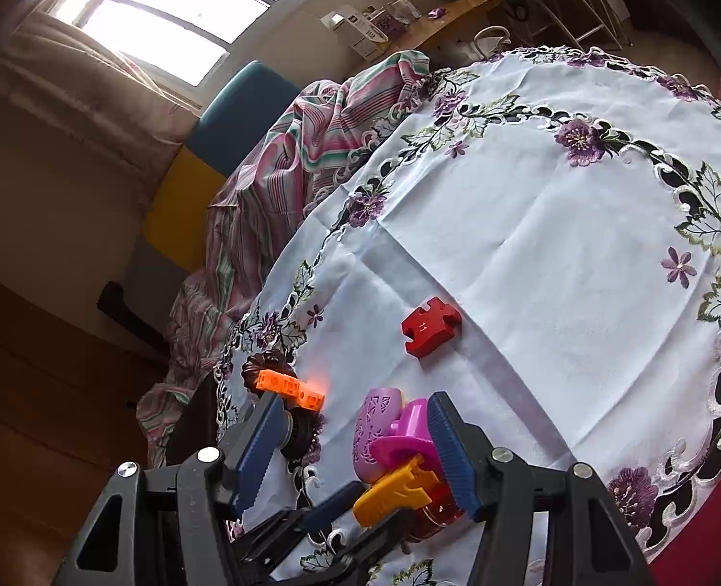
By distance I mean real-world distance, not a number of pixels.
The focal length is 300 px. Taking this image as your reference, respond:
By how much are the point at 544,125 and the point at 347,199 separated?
274mm

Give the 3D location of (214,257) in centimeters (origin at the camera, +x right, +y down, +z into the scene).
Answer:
(-40.9, -10.6, 75.4)

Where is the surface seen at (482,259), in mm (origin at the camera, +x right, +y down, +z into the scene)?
(99, -29, 225)

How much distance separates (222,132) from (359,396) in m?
0.931

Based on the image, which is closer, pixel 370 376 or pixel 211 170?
pixel 370 376

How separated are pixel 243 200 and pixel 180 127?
0.544m

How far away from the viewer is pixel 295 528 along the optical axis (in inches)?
6.07

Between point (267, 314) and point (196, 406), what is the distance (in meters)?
0.357

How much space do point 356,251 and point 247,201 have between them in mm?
370

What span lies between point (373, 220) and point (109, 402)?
5.212 feet

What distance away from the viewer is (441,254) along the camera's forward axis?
25.8 centimetres

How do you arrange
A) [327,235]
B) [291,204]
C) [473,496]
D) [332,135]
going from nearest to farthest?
1. [473,496]
2. [327,235]
3. [332,135]
4. [291,204]

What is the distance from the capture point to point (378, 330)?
27.5cm

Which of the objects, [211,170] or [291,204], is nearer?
[291,204]

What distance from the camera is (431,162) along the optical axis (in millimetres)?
321

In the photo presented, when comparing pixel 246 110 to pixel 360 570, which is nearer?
pixel 360 570

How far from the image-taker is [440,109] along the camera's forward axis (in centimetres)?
37.1

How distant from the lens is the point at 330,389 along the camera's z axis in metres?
0.285

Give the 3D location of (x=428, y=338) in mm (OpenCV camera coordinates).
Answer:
(50, 34, 213)

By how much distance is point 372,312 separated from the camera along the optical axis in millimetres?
291

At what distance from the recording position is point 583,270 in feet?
0.516

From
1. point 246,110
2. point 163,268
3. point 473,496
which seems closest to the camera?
point 473,496

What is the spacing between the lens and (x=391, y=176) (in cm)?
37.4
